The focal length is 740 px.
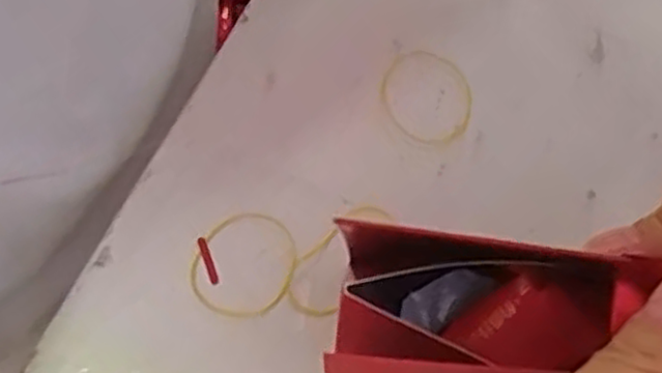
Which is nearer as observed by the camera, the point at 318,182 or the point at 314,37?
the point at 318,182

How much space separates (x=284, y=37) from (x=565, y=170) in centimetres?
13.0

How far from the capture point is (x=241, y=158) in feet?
0.977

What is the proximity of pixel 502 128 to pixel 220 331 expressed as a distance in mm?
135

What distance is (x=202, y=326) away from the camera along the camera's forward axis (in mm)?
269

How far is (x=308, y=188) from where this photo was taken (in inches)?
11.49

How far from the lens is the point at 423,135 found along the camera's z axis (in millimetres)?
299

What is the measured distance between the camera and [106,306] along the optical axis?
0.896 feet

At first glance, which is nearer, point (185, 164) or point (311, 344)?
point (311, 344)

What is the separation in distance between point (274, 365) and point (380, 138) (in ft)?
0.323

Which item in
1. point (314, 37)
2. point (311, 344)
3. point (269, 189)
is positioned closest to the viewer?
point (311, 344)

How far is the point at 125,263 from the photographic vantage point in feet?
0.917

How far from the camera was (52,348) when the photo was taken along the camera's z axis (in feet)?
0.877

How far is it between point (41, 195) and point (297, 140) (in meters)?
0.102

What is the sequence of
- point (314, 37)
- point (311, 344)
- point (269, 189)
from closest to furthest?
point (311, 344) → point (269, 189) → point (314, 37)

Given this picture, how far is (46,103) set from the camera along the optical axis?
267 millimetres

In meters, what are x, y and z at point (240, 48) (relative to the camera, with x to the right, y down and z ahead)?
(-0.039, -0.060, 0.321)

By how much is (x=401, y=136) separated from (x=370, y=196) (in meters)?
0.029

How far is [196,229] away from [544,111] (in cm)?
14.6

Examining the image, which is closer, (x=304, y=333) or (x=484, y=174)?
(x=304, y=333)

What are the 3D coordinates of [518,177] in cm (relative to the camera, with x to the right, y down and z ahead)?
(7.3, -0.3, 29.0)

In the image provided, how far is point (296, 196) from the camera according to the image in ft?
0.950

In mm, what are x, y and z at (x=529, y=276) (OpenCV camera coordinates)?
(55, 25, 207)
